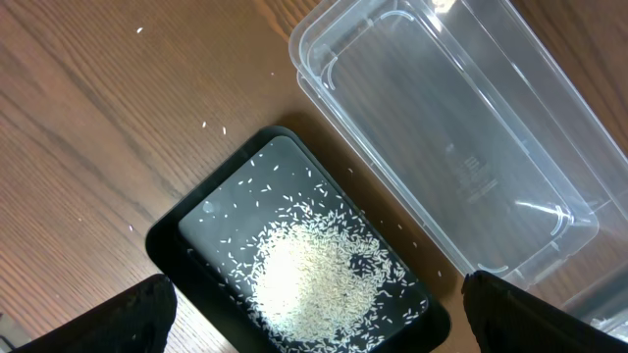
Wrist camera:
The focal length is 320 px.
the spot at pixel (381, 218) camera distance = 34 centimetres.
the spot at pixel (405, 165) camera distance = 33 centimetres.
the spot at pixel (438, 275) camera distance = 34 centimetres.
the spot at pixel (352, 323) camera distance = 35 centimetres.
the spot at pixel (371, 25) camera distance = 31 centimetres.
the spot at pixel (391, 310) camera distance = 35 centimetres.
